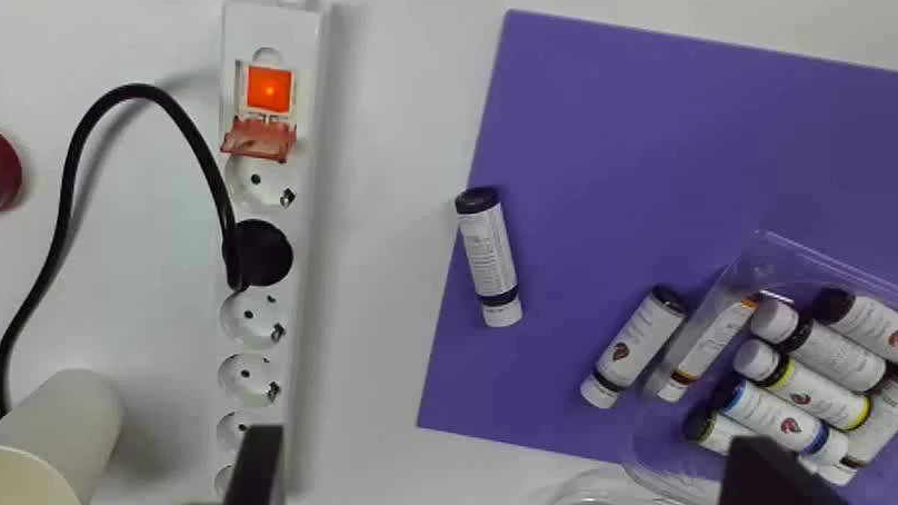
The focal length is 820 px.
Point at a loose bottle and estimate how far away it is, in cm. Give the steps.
Location: (489, 256)
Opposite edges: (473, 188), (503, 328)
Size in pixels = √((503 − 473)² + (328 − 188)²) = 143 px
Actual size ≈ 8.3 cm
Distance = focal length × actual size / size in pixels = 820 × 8.3 / 143 = 47.6 cm
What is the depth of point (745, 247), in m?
0.46
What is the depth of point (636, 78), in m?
0.42
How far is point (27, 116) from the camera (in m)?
0.46
